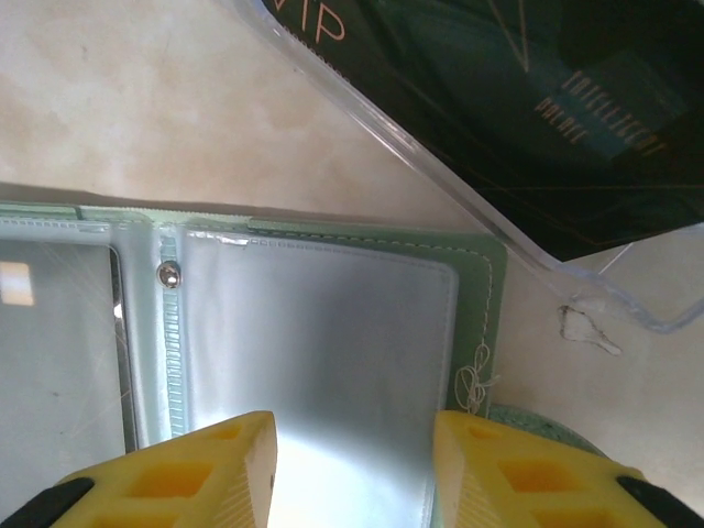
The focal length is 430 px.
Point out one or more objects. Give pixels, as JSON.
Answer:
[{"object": "clear tray", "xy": [439, 176]}]

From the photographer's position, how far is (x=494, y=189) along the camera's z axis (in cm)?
8.0

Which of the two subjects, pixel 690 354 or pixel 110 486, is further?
pixel 690 354

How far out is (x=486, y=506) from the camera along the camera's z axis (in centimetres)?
6.0

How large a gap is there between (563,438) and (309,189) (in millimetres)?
81

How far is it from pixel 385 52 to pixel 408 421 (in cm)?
7.9

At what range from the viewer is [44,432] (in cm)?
11.8

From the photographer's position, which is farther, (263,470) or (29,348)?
(29,348)

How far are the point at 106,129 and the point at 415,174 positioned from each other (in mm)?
75

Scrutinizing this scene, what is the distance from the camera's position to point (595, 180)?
0.064 meters

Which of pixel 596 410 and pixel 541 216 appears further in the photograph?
pixel 596 410

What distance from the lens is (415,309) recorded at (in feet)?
0.315

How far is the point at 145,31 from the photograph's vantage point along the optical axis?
98mm

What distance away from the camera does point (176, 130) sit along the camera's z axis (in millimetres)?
101

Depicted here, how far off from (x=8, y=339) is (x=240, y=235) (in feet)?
0.230

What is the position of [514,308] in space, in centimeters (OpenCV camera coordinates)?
(3.7, 0.9, 9.8)

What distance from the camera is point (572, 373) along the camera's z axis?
99 millimetres

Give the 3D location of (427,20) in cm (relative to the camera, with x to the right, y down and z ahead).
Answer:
(1.1, -3.5, 6.1)
